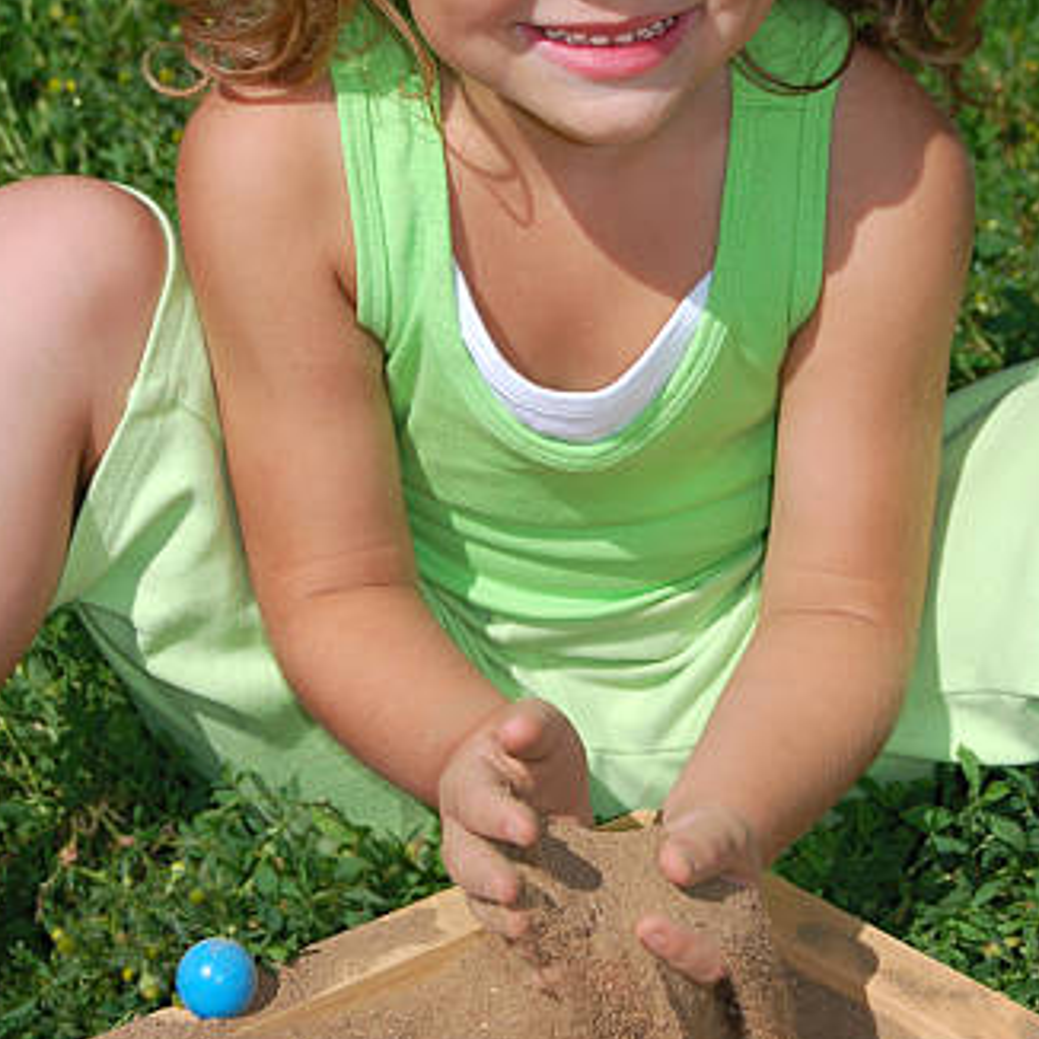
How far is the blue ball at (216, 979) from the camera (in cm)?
101.3
